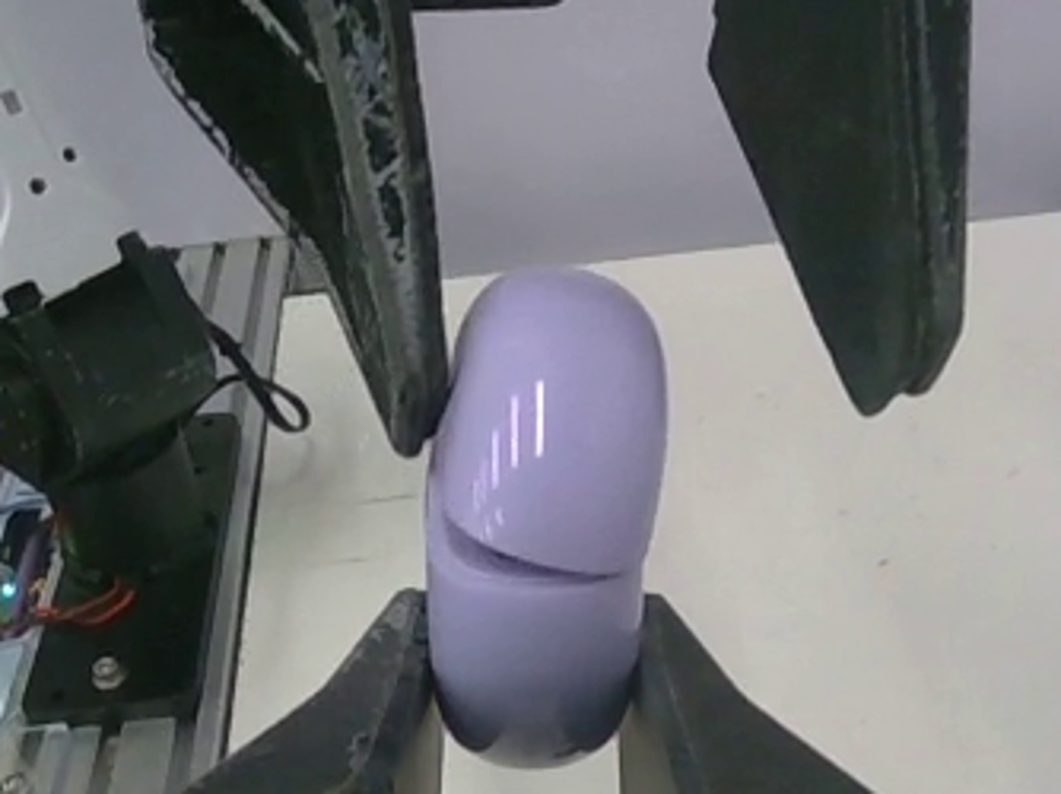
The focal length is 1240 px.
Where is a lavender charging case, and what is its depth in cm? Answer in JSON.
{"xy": [547, 455], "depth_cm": 10.8}
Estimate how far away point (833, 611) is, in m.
0.503
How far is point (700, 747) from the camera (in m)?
0.097
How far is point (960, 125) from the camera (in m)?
0.127
